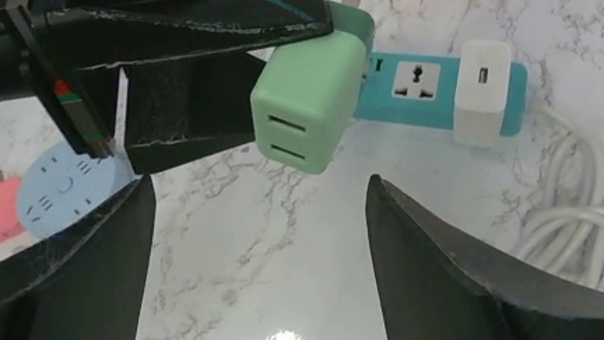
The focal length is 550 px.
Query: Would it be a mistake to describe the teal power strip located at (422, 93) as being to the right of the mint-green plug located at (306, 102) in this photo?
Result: No
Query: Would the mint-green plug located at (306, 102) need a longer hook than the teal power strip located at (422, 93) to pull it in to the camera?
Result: No
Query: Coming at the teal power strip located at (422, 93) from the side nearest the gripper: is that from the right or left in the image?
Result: Left
